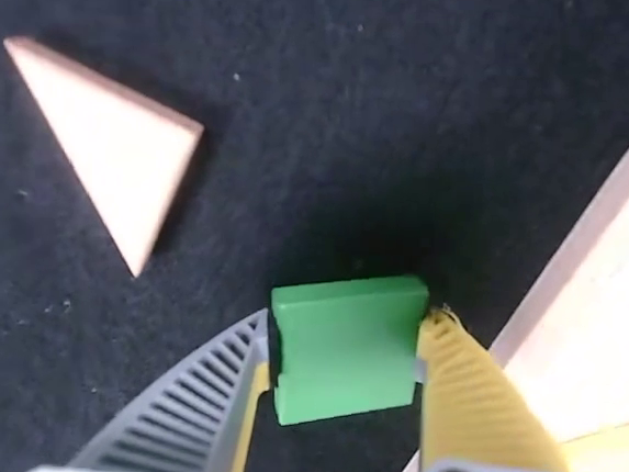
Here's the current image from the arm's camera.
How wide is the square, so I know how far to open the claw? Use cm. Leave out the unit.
3.2

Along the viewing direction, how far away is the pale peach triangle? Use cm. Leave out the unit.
9.3

